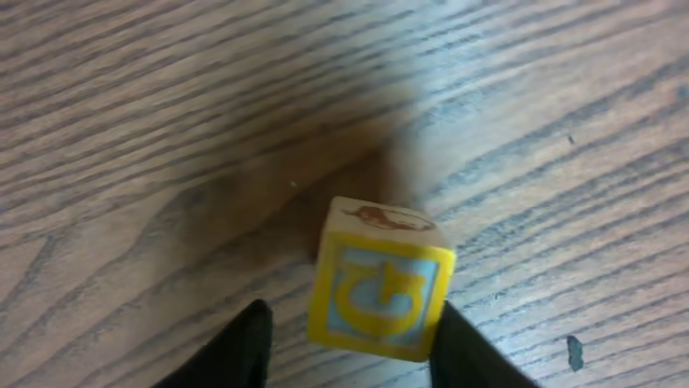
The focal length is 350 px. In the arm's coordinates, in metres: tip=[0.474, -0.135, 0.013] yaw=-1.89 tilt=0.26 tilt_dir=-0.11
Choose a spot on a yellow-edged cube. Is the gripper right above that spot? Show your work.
Yellow-edged cube: at (383, 286)
Going straight down, the gripper lands at: (342, 318)
Gap right in the picture ~ 0.009 m
Gap up in the picture ~ 0.017 m
Picture right, in the arm's axes = (cos(yaw), sin(yaw)) = (cos(-1.89), sin(-1.89)) = (-0.314, -0.949)
Picture up, in the arm's axes = (-sin(yaw), cos(yaw)) = (0.949, -0.314)
Move = gap right * picture right + gap up * picture up = 0.009 * (-0.314, -0.949) + 0.017 * (0.949, -0.314) = (0.013, -0.014) m
New position = tip + move = (0.474, -0.135) + (0.013, -0.014) = (0.487, -0.149) m
Distance to move = sqrt(0.013**2 + (-0.014)**2) = 0.019 m
Lined up (within 0.02 m)? 0.019 < 0.02, so yes
